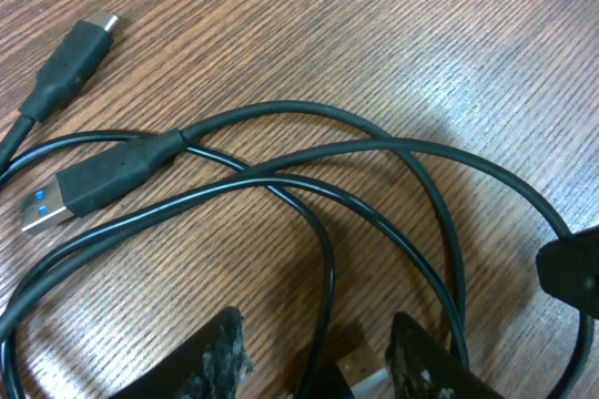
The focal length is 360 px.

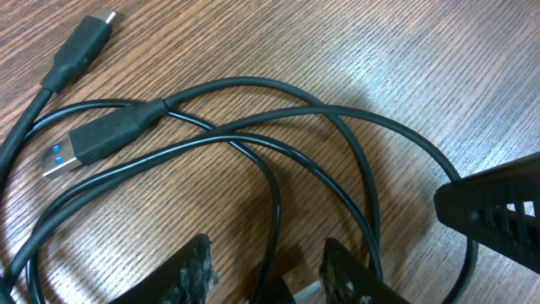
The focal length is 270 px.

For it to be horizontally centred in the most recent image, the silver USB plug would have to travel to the right.
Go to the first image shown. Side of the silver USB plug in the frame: left.
